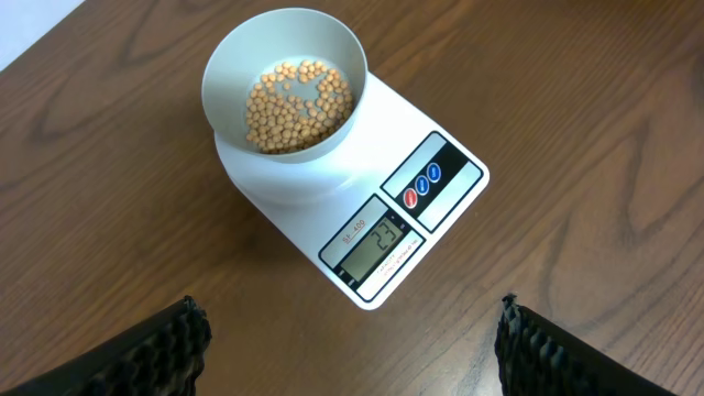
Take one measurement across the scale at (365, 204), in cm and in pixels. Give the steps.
True size ≈ 15.1 cm
Edges: (285, 234), (407, 101)
Apparent size = √((407 − 285)² + (234 − 101)²) = 180 px
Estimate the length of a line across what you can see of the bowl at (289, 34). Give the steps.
True size ≈ 11.6 cm
Edges: (211, 56), (358, 108)
Apparent size = √((358 − 211)² + (108 − 56)²) = 156 px
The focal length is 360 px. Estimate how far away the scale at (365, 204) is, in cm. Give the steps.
Distance from the camera = focal length × true size / apparent size = 360 × 15.1 / 180 = 30.2 cm
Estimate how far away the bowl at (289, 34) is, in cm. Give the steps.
Distance from the camera = focal length × true size / apparent size = 360 × 11.6 / 156 = 26.8 cm
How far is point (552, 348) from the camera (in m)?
0.075
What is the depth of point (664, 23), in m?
0.326
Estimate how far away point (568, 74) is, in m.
0.322
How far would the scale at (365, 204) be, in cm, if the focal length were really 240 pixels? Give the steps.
Distance from the camera = focal length × true size / apparent size = 240 × 15.1 / 180 = 20.1 cm
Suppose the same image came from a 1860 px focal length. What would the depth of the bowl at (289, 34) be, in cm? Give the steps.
Distance from the camera = focal length × true size / apparent size = 1860 × 11.6 / 156 = 138.3 cm
